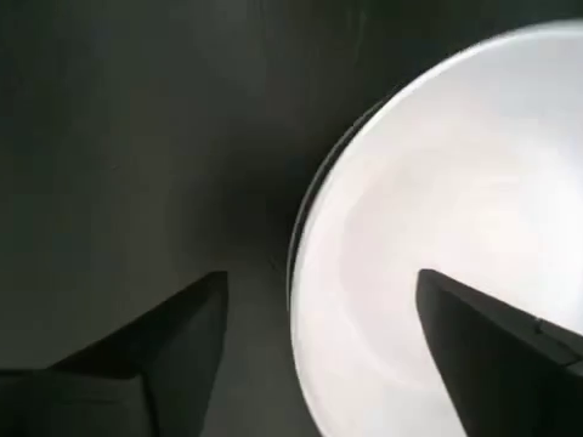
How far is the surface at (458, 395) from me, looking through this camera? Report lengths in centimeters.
8.5 cm.

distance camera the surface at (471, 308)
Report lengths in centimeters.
Estimated at 7.8 cm.

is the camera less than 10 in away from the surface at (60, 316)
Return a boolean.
true

